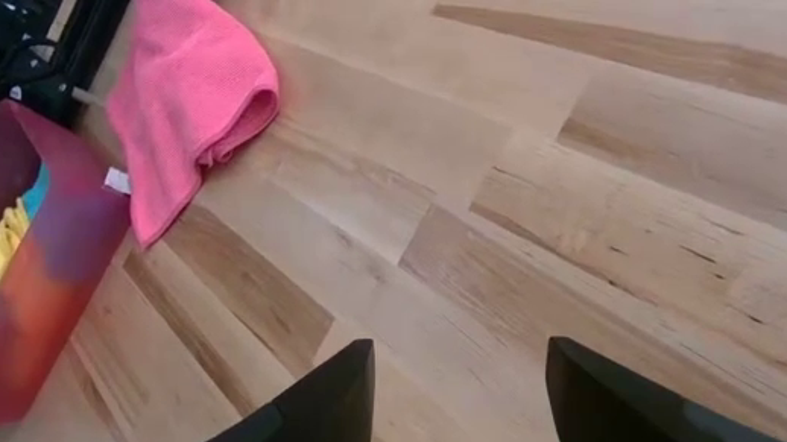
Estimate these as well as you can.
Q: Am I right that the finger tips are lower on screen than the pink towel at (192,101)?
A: yes
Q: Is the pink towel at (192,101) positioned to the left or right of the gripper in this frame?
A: left
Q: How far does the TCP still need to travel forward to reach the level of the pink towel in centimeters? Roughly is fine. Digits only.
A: 28
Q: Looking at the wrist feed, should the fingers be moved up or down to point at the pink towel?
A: up
